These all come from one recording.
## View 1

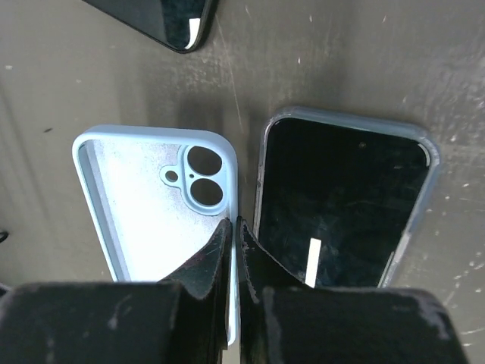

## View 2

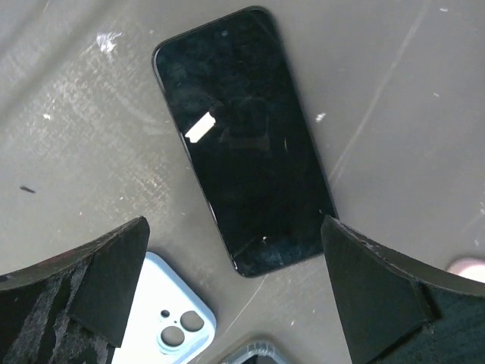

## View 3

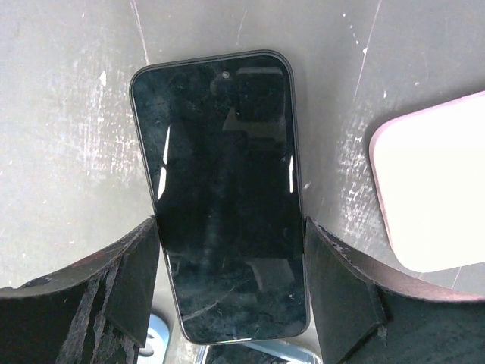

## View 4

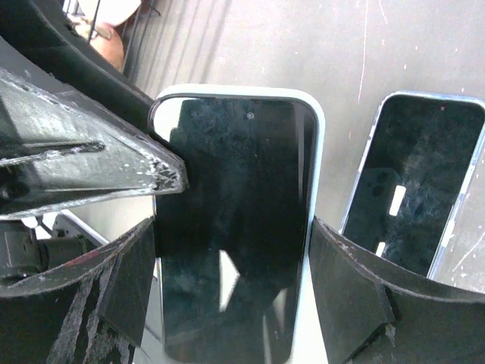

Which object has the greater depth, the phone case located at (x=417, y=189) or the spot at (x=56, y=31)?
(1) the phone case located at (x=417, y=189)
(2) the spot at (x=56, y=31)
1
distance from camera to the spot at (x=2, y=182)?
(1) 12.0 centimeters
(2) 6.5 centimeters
1
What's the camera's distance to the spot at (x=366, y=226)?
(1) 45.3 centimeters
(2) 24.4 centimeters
2
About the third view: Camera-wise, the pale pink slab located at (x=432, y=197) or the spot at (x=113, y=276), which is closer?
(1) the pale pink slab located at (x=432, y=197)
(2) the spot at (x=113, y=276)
2
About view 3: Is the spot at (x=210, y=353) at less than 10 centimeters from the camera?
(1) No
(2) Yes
1
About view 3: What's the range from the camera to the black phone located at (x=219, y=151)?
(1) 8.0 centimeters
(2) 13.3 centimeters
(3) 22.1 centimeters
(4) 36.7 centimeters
2
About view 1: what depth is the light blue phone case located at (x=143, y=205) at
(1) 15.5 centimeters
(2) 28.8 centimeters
1
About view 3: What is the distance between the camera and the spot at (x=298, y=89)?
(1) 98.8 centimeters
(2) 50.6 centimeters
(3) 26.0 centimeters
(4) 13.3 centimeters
4
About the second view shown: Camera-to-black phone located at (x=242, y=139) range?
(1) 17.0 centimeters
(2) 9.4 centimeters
1
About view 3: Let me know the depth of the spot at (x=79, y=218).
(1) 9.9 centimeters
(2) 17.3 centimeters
2
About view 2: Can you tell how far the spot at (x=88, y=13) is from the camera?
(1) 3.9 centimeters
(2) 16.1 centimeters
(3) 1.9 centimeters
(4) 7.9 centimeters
2
